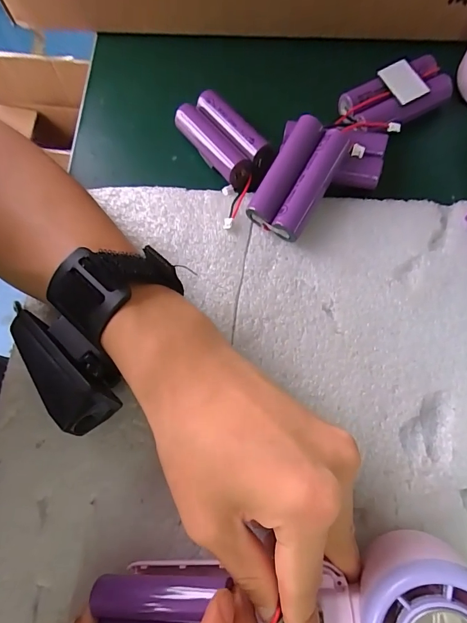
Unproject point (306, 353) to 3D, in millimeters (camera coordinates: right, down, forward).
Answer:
(43, 28, 218)

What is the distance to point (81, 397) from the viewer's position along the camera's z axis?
0.18m

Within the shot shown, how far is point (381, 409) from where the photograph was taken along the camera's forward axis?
0.670ft

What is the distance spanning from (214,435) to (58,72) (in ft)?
2.97

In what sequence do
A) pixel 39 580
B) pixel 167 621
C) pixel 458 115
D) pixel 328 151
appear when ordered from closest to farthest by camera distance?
pixel 167 621, pixel 39 580, pixel 328 151, pixel 458 115

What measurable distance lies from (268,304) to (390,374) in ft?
0.27

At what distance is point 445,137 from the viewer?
11.00 inches

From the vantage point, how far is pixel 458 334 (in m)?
0.22

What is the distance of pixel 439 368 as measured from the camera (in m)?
0.21

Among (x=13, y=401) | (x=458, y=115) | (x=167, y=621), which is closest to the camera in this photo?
(x=167, y=621)

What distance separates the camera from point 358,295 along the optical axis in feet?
0.75

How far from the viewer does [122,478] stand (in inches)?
7.72

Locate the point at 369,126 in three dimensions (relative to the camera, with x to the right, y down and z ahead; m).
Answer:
(0.088, -0.113, 0.263)

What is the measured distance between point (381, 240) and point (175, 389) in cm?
16.6

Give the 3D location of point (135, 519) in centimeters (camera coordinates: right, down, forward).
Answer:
(-5.5, 11.7, 18.9)

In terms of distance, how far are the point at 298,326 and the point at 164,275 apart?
0.09 metres

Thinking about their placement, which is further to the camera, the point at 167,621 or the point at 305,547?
the point at 167,621

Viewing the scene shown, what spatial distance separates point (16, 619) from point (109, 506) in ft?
0.24

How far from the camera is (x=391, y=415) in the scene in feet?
0.66

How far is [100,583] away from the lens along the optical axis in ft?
0.51

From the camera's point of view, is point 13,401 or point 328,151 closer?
point 13,401

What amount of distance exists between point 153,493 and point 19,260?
5.63 inches

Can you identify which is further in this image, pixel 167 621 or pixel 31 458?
pixel 31 458
